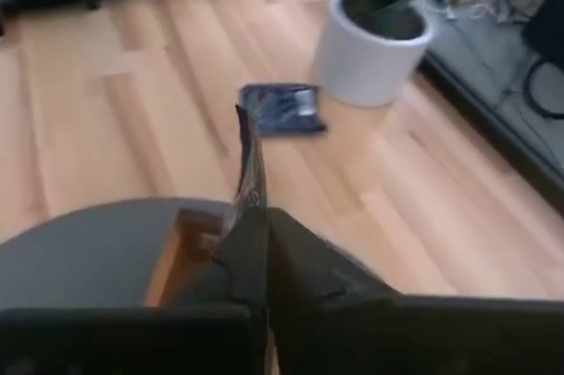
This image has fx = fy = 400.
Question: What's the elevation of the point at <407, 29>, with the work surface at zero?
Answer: 0.068 metres

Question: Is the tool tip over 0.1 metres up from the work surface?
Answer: yes

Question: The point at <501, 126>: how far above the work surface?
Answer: 0.017 metres

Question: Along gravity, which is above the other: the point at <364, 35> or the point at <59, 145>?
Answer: the point at <364, 35>

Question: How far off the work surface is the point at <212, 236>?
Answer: 0.053 metres

